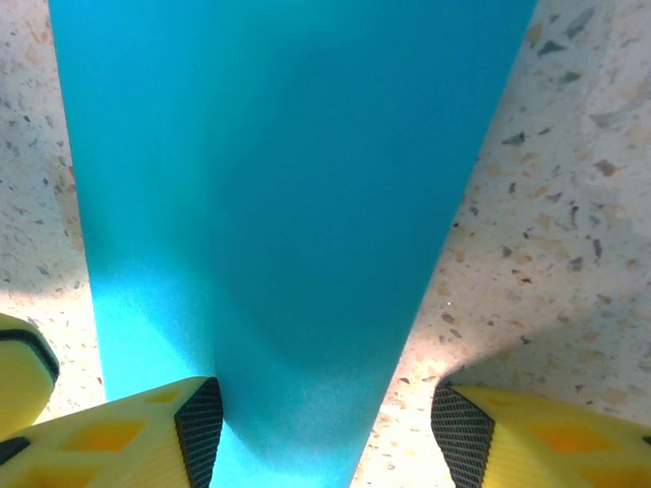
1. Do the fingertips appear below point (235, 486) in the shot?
no
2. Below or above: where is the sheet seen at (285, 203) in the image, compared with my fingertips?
above
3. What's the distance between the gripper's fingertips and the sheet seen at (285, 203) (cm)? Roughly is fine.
approx 5 cm
